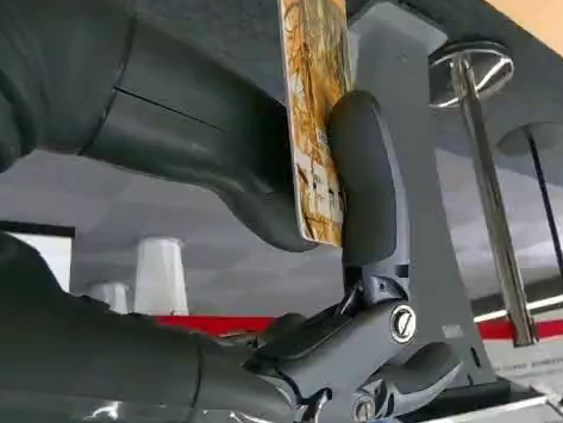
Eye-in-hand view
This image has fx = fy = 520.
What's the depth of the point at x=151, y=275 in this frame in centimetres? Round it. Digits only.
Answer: 289
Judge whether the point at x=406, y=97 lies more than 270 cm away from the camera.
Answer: No
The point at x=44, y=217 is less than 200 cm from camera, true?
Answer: No
